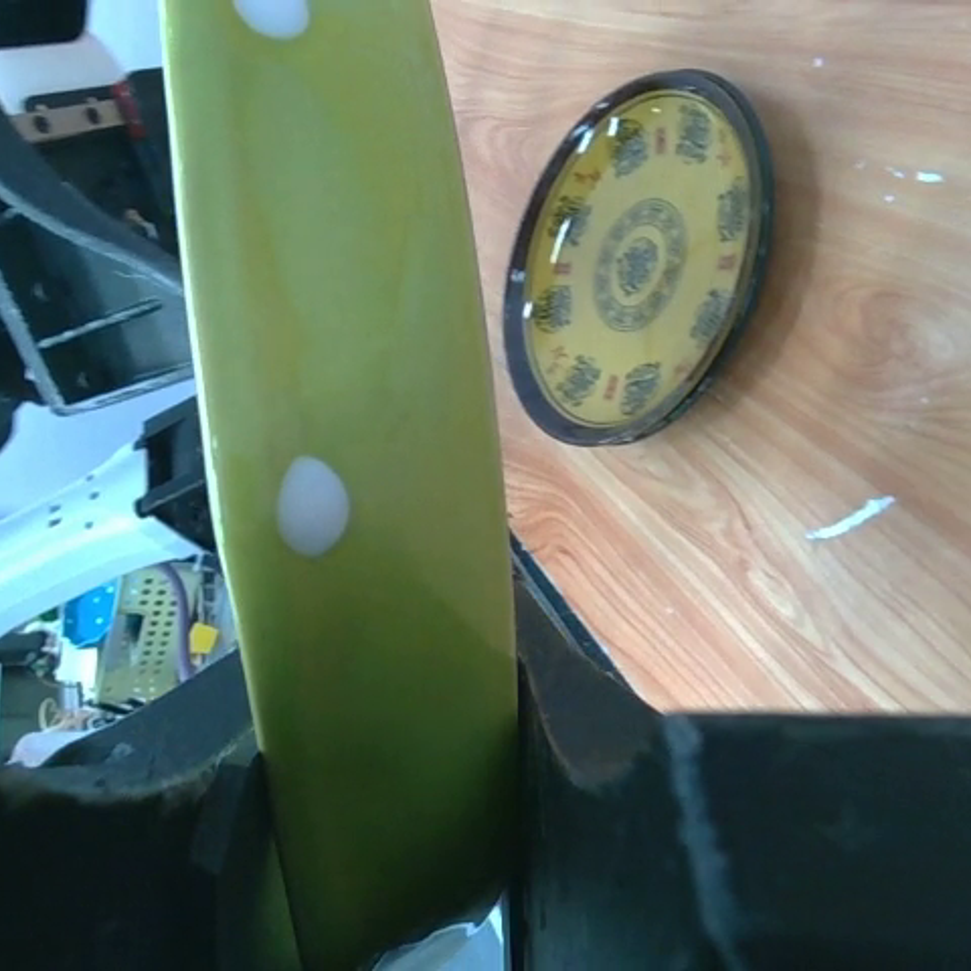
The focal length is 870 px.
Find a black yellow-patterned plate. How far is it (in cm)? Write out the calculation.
Position in the image: (638, 257)
Opposite edges: (593, 444), (686, 71)
Span in pixels = √((686 - 593)² + (444 - 71)²) = 384 px
Physical span ≈ 14.8 cm
Depth = focal length × physical span / span in pixels = 870 × 14.8 / 384 = 33.5 cm
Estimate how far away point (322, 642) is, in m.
0.080
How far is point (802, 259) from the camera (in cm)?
29.8
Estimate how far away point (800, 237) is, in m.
0.299
